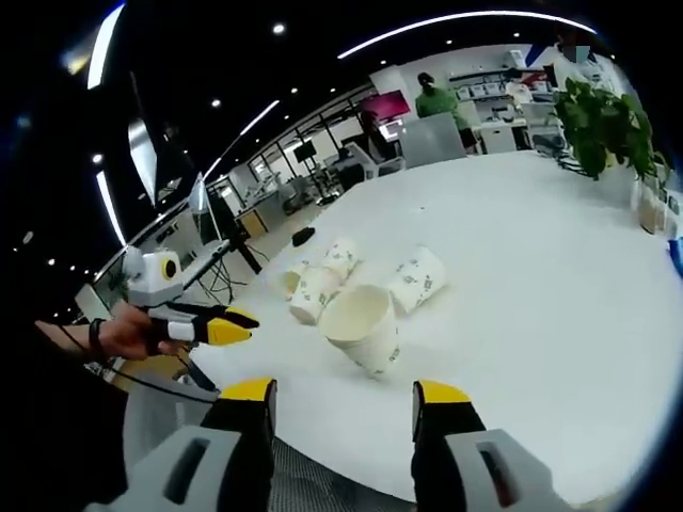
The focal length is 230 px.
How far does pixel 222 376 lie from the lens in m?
0.363

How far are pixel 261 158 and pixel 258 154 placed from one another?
154 mm

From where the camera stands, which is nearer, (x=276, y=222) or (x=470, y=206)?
(x=470, y=206)

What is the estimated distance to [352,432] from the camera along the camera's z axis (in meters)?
0.197

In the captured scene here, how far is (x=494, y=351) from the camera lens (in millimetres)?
196

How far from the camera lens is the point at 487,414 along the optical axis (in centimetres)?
14.8

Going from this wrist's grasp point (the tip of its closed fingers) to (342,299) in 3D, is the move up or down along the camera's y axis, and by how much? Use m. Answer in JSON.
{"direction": "up", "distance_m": 0.024}

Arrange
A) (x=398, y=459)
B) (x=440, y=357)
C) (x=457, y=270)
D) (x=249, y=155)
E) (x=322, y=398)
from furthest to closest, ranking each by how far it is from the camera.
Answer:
(x=249, y=155) → (x=457, y=270) → (x=322, y=398) → (x=440, y=357) → (x=398, y=459)

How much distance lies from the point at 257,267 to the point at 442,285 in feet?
2.392

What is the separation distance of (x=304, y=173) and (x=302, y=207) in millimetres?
877

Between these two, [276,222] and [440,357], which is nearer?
[440,357]

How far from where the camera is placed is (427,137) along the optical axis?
126.9 cm

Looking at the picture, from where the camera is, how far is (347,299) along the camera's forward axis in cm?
24.3

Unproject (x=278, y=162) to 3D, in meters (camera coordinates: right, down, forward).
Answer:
(-1.643, -2.734, 5.026)

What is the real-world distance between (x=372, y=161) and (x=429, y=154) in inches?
31.45

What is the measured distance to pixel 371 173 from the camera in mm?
2150

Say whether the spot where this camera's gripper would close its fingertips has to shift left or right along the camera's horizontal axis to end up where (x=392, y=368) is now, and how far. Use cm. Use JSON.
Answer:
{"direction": "right", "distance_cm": 4.7}

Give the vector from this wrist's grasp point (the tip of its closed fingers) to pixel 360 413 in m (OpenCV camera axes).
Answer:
(0.008, 0.104, 0.087)

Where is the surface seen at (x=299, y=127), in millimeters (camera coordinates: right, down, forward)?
(-1042, -3418, 4479)

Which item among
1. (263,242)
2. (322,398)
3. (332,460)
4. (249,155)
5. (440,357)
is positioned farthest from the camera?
(249,155)

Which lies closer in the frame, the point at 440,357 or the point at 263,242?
the point at 440,357

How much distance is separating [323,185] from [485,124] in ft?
11.845

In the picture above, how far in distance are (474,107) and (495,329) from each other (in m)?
2.962

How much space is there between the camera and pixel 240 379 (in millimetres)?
337

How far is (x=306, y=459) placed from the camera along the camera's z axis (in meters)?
0.184

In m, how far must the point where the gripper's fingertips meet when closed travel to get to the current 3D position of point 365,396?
0.137

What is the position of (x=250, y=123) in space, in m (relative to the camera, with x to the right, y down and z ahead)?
(-1.896, -3.021, 3.566)
